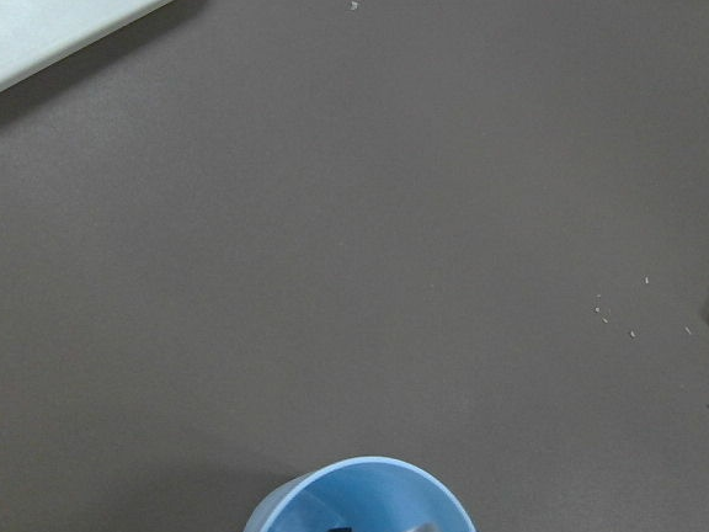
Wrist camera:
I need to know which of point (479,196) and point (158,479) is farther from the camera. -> Point (479,196)
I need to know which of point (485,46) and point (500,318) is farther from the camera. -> Point (485,46)
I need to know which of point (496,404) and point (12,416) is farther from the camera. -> Point (496,404)
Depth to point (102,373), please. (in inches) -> 9.3 inches
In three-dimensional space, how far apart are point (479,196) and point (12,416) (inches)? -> 9.6 inches
